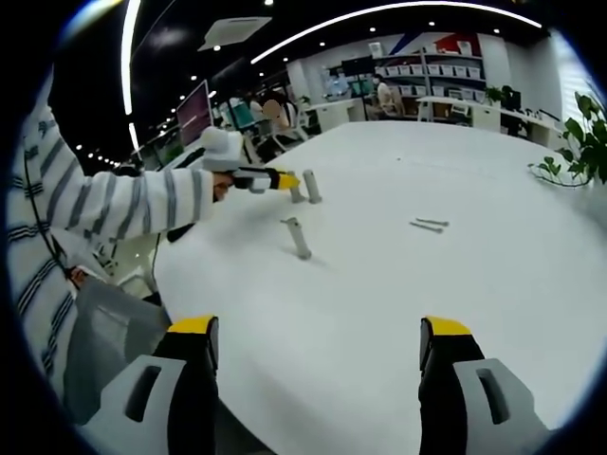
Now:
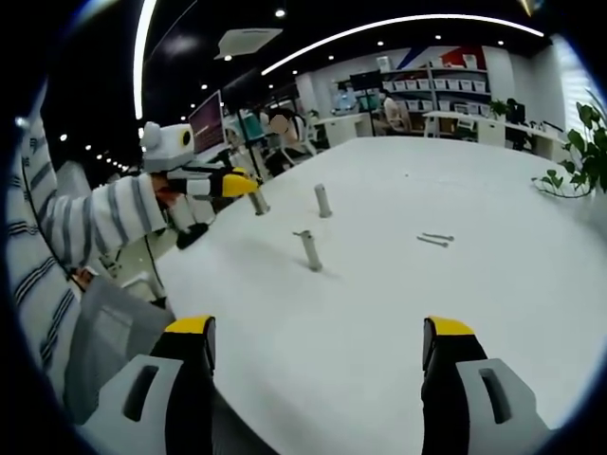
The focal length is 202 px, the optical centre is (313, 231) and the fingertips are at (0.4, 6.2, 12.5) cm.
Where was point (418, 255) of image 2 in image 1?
[410, 242]
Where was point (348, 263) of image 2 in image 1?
[338, 251]
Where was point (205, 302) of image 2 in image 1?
[199, 297]
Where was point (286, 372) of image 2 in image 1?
[280, 365]
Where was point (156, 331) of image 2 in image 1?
[152, 328]
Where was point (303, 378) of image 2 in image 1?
[298, 372]
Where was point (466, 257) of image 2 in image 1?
[460, 244]
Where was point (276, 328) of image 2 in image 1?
[267, 321]
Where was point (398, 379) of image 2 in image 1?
[396, 374]
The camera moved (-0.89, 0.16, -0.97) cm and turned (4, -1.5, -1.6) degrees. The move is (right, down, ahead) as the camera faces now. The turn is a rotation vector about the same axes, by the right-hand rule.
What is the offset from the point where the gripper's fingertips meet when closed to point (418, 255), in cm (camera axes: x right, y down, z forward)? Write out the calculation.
Same point in image 1: (410, 242)
Lens distortion: small
With the camera's turn undone = (410, 242) rotated by (-4, 1.5, 1.6) degrees = (417, 259)
Disparity in y = 259 - 255 = 4 px, too small to triangulate
Depth ≈ 25.7 cm
Right of the camera ≈ 14.8 cm
Down from the camera ≈ 3.4 cm
Offset = (right, down, depth) - fingertips = (14.8, 3.4, 25.7) - (0.4, 6.2, 12.5) = (14.4, -2.8, 13.2) cm
Would closing now pinch that exact spot? no
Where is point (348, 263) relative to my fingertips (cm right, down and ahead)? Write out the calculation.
Same point in image 1: (338, 251)
Lens distortion: small
With the camera's turn undone = (338, 251) rotated by (-4, 1.5, 1.6) degrees = (343, 266)
Disparity in x = 343 - 348 = -5 px, too small to triangulate
Depth ≈ 28.1 cm
Right of the camera ≈ 5.0 cm
Down from the camera ≈ 4.6 cm
Offset = (right, down, depth) - fingertips = (5.0, 4.6, 28.1) - (0.4, 6.2, 12.5) = (4.6, -1.6, 15.6) cm
Would closing now pinch that exact spot? no
